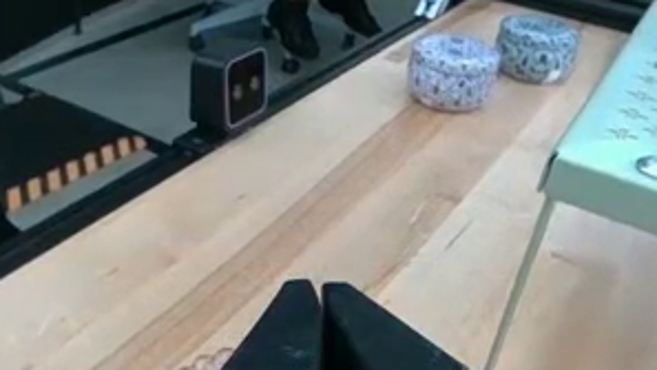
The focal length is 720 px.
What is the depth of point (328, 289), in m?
0.10
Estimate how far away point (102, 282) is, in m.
0.33
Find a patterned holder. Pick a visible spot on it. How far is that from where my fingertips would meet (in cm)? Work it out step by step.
Where the fingertips would meet: pixel (330, 324), depth ~ 10.9 cm
Patterned holder: pixel (536, 36), depth ~ 54.9 cm
Forward = object depth - fingertip depth = 54.9 - 10.9 = 44.0 cm
Right of the fingertips ~ 20.1 cm
Down from the fingertips ~ -14.5 cm
Straight-line distance = sqrt(forward**2 + right**2 + down**2) = sqrt(44.0**2 + 20.1**2 + (-14.5)**2) = 50.5 cm
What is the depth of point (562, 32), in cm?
55.6
